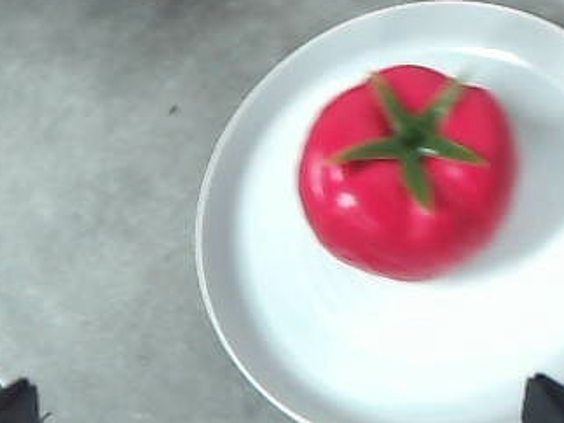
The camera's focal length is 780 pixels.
Question: Left/right offset of the plate at 442,374 with respect to the end effector? Round it.
Answer: 6 cm right

Question: How far should I advance the hand so its fingertips are level with the plate at 442,374? Round it.
Answer: roughly 15 cm

